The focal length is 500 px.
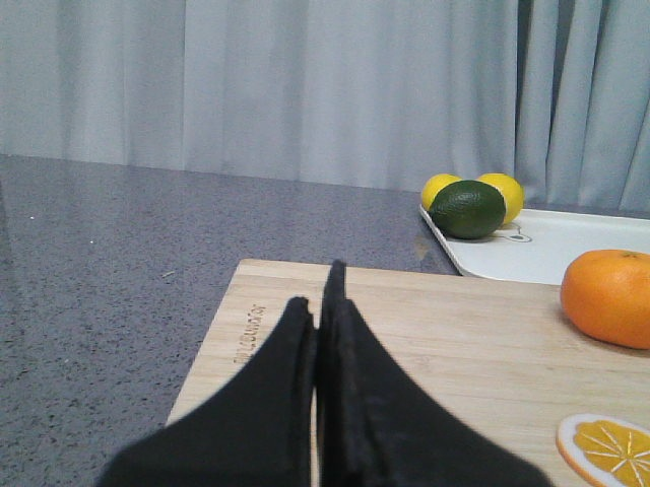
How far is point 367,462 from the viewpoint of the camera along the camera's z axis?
0.064 meters

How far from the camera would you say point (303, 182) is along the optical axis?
795 millimetres

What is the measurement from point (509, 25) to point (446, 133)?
0.170 meters

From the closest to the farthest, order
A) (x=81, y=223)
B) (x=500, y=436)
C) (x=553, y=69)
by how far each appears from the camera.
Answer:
(x=500, y=436)
(x=81, y=223)
(x=553, y=69)

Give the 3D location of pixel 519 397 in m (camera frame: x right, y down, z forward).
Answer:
(0.103, 0.094, 0.267)

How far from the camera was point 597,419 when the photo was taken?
0.248 metres

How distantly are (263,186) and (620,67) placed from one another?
1.819 ft

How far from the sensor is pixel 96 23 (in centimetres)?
71.5

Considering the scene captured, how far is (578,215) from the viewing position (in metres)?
0.679

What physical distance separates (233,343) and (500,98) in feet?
1.972

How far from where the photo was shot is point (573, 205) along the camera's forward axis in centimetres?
80.3

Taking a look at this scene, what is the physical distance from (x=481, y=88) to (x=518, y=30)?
3.61 inches

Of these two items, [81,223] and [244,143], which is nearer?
[81,223]

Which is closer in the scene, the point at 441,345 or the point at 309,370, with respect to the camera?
the point at 309,370

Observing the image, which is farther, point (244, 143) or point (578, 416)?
point (244, 143)

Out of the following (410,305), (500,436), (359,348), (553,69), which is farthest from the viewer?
(553,69)

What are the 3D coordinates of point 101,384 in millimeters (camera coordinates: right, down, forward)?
(-122, 88, 272)

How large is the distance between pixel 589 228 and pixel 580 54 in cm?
26.3

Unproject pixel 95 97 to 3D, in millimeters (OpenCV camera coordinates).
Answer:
(-343, -184, 749)

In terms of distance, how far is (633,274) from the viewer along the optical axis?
31.9cm

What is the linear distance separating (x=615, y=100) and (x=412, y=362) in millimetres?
658

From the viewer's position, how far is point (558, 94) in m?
0.757

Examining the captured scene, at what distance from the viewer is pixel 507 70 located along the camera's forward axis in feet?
2.381
